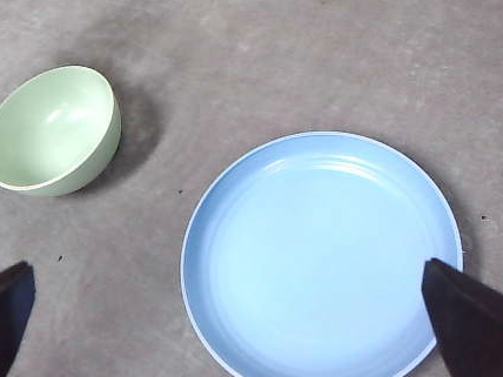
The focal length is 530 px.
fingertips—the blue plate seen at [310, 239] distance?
Something like 11.6 in.

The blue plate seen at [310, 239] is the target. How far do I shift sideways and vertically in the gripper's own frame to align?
Move 2.5 in to the right and 5.5 in down.

